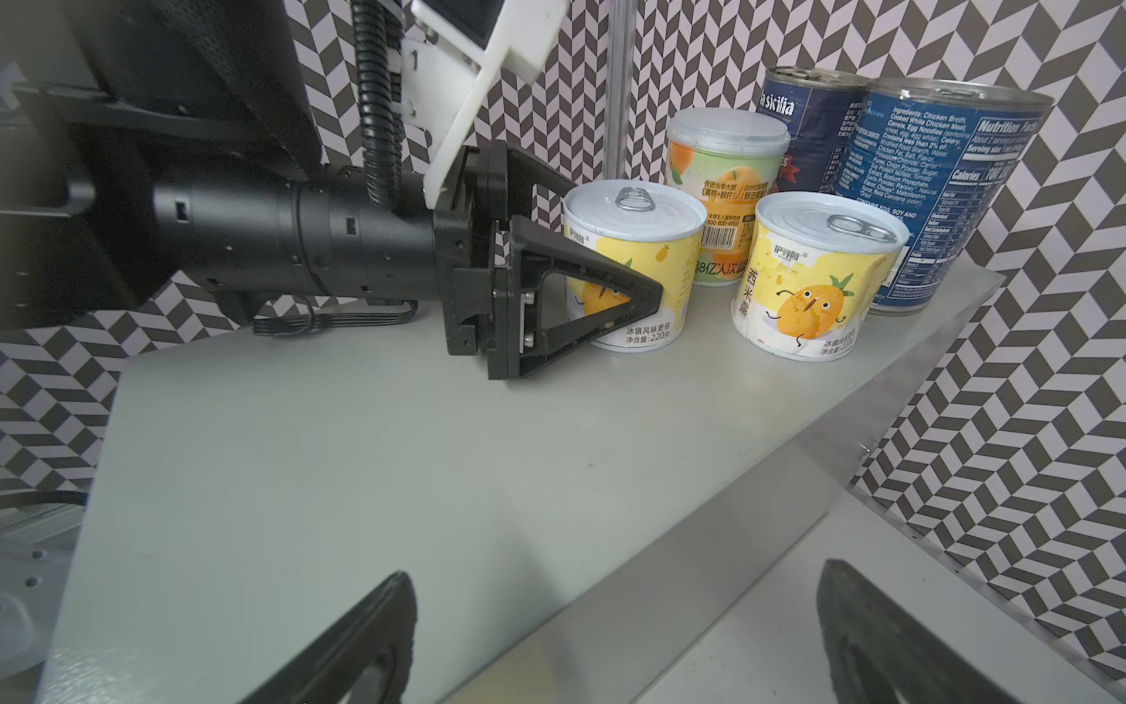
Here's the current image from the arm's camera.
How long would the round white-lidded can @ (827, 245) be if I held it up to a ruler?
I'd guess 95 mm.
